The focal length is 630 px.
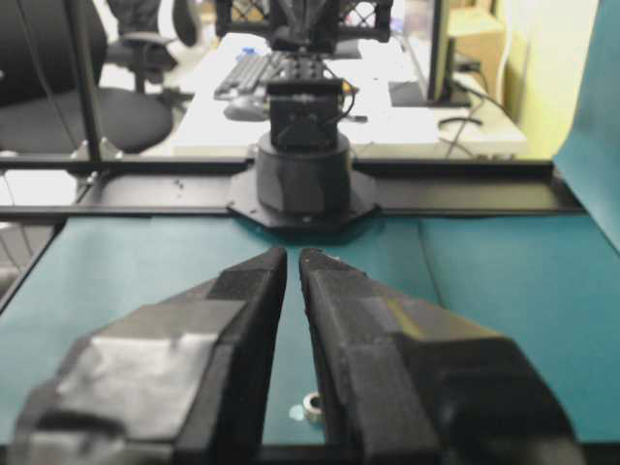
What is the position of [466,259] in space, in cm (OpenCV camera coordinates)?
(14.7, 1.6, 57.9)

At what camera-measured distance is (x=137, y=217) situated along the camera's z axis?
65.1 cm

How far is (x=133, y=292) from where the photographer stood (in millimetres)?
534

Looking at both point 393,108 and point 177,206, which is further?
point 393,108

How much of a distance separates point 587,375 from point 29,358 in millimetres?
402

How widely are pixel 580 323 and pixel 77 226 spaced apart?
0.475m

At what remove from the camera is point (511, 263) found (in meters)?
0.573

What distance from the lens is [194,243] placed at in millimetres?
606

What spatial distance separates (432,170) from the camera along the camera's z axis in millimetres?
747

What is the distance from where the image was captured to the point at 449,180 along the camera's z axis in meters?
0.732

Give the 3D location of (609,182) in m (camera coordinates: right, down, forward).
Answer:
(0.297, -0.058, 0.616)

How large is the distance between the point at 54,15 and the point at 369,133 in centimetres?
87.8

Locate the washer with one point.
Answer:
(313, 407)

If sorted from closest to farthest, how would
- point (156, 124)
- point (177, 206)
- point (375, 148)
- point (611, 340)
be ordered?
point (611, 340)
point (177, 206)
point (375, 148)
point (156, 124)

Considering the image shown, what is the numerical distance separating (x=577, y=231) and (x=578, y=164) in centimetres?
9.9

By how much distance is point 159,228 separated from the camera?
24.92 inches

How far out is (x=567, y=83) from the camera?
165.7 cm

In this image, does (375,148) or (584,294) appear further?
(375,148)
